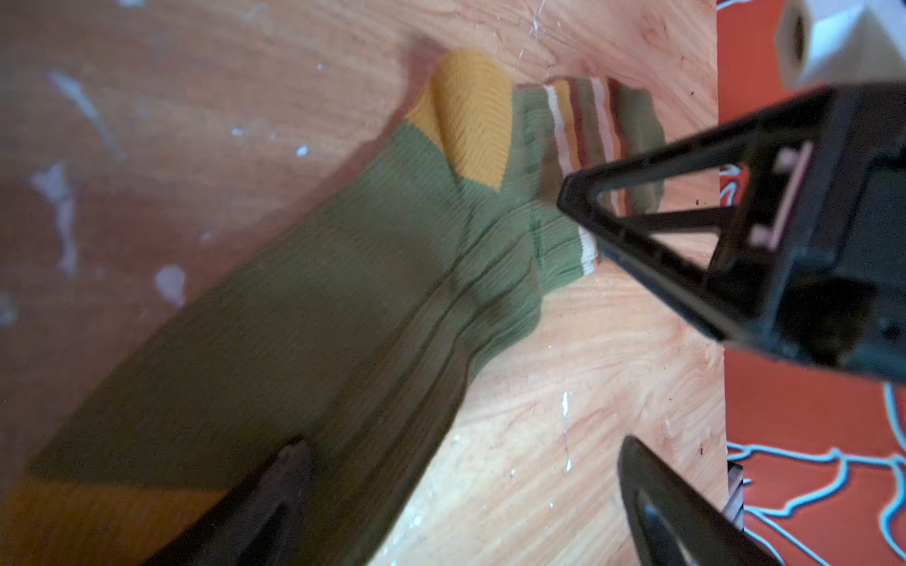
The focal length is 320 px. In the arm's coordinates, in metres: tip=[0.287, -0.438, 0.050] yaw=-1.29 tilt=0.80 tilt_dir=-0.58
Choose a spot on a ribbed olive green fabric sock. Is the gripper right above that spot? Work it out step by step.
Ribbed olive green fabric sock: at (341, 340)
Going straight down, the gripper lands at: (403, 419)
Gap right in the image ~ -0.024 m
Gap up in the image ~ 0.031 m
Image right, in the arm's axes = (cos(yaw), sin(yaw)) = (cos(-1.29), sin(-1.29)) = (0.277, -0.961)
Image up, in the arm's axes = (-sin(yaw), cos(yaw)) = (0.961, 0.277)
Move = gap right * image right + gap up * image up = -0.024 * (0.277, -0.961) + 0.031 * (0.961, 0.277) = (0.023, 0.032) m
Goal = tip + move = (0.287, -0.438) + (0.023, 0.032) = (0.310, -0.406) m
Distance to move = sqrt(0.023**2 + 0.032**2) = 0.039 m
Lined up (within 0.02 m)? 0.039 >= 0.02, so no
